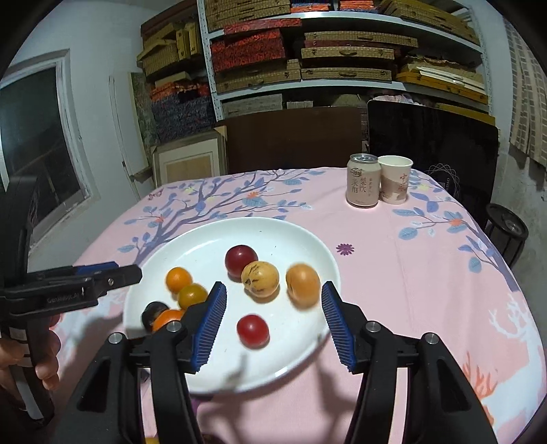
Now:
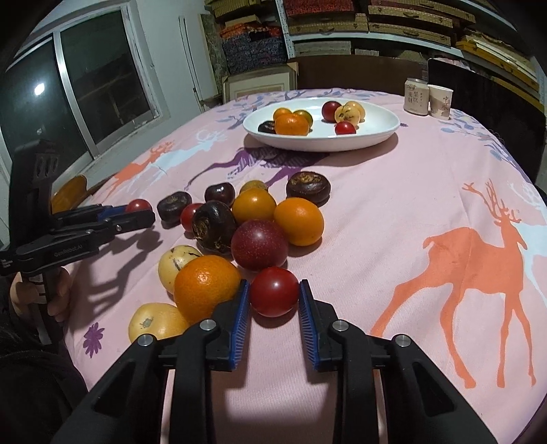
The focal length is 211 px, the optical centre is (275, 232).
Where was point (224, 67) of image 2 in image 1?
[154, 134]
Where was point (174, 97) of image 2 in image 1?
[103, 174]
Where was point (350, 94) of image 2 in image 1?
[277, 182]
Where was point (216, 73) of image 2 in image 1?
[145, 142]
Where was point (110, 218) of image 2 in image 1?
moved
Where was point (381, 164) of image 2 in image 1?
[305, 391]
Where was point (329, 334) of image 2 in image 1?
on the gripper
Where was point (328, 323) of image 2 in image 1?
on the gripper
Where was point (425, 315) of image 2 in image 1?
out of view
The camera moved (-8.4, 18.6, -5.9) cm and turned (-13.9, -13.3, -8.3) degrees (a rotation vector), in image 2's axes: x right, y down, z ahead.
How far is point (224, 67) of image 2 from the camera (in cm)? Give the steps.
In image 1: (154, 134)
Lens distortion: too large to triangulate
Estimated depth ~ 136.0 cm
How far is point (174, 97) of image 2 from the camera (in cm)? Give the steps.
In image 1: (103, 174)
Lens distortion: too large to triangulate
Estimated depth ~ 115.9 cm
